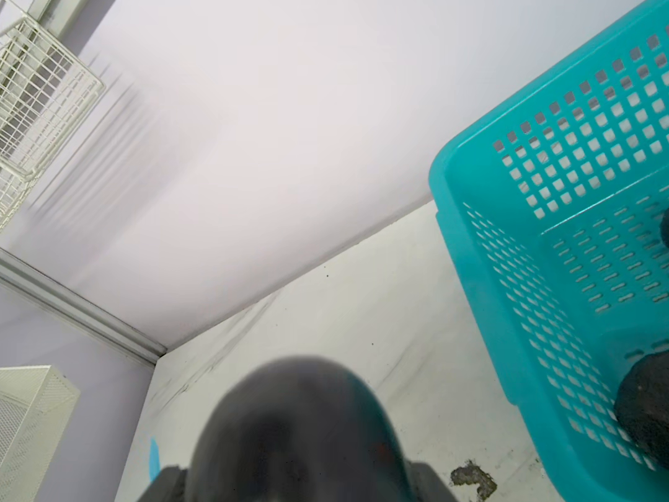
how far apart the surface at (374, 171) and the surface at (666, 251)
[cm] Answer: 27.3
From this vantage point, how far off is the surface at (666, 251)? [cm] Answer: 30.6
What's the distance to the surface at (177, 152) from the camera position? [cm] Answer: 48.1
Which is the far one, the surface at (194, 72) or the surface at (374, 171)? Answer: surface at (374, 171)
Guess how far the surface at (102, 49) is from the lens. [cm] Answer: 39.8
